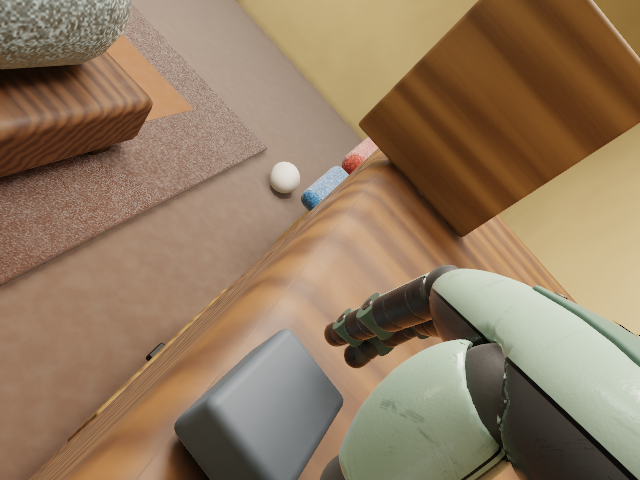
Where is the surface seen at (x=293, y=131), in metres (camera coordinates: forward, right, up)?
(2.241, -0.153, 0.626)

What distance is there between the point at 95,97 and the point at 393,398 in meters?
1.190

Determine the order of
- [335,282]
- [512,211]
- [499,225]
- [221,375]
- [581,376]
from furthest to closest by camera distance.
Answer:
1. [512,211]
2. [499,225]
3. [335,282]
4. [221,375]
5. [581,376]

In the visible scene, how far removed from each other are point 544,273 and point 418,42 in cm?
230.1

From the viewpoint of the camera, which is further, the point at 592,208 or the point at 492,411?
the point at 592,208

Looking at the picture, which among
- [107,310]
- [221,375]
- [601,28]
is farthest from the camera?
[107,310]

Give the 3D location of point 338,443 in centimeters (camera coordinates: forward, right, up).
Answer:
(18.1, 0.9, -9.5)

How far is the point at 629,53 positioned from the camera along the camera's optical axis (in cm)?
32.9

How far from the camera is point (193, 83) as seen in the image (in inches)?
70.47

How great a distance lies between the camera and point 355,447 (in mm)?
79

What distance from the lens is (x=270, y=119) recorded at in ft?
7.020

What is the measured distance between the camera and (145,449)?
13.5 centimetres

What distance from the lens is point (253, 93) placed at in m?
2.178

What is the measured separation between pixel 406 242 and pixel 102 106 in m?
0.998

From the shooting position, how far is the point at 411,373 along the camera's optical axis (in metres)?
0.077

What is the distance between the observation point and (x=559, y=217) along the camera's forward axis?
1.742 m

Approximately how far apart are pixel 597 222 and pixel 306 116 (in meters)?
1.678

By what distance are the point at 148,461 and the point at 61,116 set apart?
1032mm

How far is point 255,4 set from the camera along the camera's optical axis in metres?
2.752

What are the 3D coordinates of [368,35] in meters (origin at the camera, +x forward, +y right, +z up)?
(2.581, 0.322, 1.360)

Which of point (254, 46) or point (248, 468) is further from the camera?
point (254, 46)

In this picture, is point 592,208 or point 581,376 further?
point 592,208
